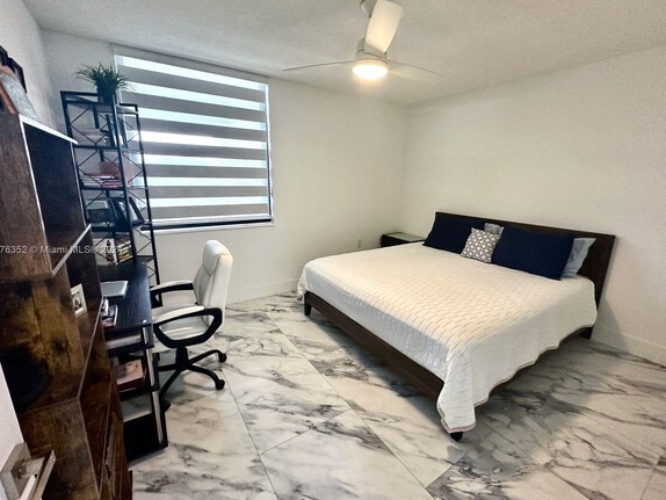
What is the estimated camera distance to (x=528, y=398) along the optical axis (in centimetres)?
201

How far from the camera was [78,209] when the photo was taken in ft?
3.73

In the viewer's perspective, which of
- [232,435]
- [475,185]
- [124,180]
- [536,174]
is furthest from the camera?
[475,185]

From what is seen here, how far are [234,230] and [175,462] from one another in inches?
87.3

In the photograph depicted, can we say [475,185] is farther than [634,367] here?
Yes

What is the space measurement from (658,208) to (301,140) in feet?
11.0

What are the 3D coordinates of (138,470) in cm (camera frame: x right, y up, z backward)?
(-97, -111, -157)

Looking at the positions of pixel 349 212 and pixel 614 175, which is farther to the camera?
pixel 349 212

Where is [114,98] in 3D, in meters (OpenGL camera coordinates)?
(-1.54, 1.08, -2.23)

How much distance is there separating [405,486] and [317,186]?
3.11 metres

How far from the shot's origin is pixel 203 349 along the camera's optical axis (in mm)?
2601

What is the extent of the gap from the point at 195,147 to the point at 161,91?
21.0 inches

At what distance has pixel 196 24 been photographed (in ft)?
7.16

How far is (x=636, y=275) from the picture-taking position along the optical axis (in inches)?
96.6

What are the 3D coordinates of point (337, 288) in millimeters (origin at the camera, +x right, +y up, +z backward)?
(40, -324, -2570)

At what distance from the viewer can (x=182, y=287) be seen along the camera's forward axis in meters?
2.32

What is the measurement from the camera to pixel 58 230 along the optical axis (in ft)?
3.67

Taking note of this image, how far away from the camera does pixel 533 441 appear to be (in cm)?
168

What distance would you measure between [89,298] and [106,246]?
136cm

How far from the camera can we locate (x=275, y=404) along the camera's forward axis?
2000 mm

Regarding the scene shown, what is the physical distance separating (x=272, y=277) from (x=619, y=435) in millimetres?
3239

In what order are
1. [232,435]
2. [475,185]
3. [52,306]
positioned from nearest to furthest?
1. [52,306]
2. [232,435]
3. [475,185]

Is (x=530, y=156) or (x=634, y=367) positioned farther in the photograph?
(x=530, y=156)
